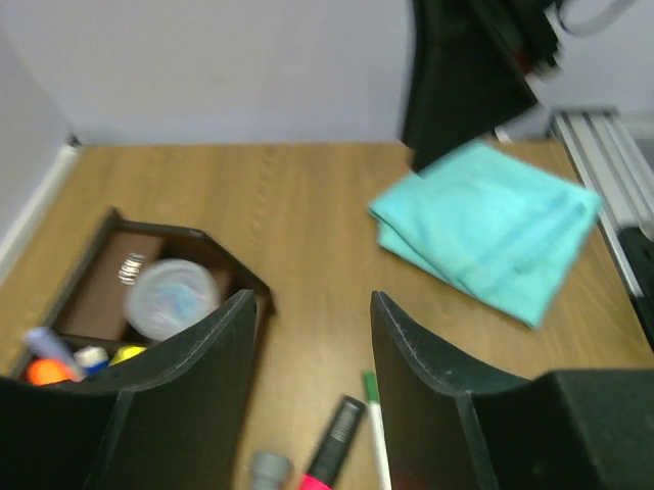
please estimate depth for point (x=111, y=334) 27.7 cm
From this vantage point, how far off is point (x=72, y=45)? 52.9 cm
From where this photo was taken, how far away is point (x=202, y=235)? 32.8 cm
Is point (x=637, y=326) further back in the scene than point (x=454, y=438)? yes
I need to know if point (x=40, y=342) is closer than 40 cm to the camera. yes
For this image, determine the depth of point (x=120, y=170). 56.9 cm
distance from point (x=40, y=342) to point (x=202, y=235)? 13.1 cm
